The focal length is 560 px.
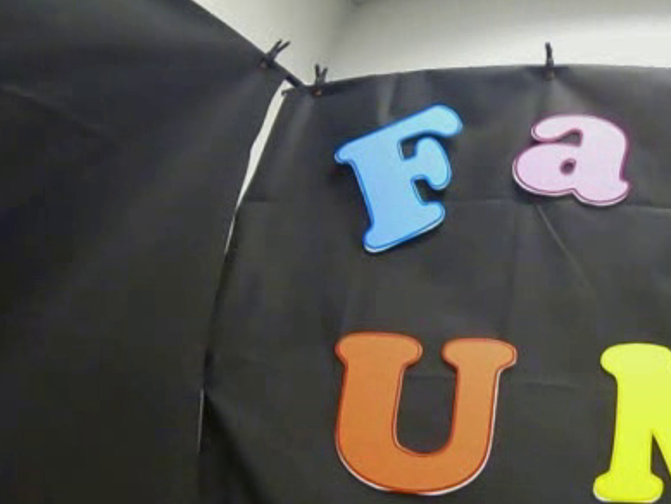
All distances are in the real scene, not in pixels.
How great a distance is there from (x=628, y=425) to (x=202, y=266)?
0.846m

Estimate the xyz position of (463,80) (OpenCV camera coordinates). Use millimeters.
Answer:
(244, -445, 1180)

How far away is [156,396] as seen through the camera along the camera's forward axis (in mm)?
939

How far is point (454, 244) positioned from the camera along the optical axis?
39.17 inches

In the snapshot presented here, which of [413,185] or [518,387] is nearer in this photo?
[518,387]

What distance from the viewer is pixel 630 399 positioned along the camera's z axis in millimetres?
742

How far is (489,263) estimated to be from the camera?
950mm

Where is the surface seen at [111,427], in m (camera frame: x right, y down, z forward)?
(-0.409, 0.290, 0.860)

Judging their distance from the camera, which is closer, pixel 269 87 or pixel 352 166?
pixel 352 166

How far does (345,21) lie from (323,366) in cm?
180.9

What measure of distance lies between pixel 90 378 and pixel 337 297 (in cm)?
48.3

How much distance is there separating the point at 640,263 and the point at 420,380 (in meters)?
0.447

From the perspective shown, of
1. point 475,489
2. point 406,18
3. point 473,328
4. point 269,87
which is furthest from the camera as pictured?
point 406,18

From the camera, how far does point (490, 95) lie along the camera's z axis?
1130mm

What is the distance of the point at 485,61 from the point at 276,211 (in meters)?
0.595

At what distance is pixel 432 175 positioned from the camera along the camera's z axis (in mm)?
1081

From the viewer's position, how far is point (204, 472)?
0.965 metres

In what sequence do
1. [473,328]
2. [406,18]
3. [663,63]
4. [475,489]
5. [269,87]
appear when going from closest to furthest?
[475,489] < [473,328] < [663,63] < [269,87] < [406,18]

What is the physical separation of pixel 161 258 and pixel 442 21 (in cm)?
146.3

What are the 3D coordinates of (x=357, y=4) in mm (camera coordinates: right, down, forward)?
(-31, -1231, 2223)

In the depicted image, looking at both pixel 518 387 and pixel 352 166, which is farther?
pixel 352 166

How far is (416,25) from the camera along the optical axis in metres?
1.958

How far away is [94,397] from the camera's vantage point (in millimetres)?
855
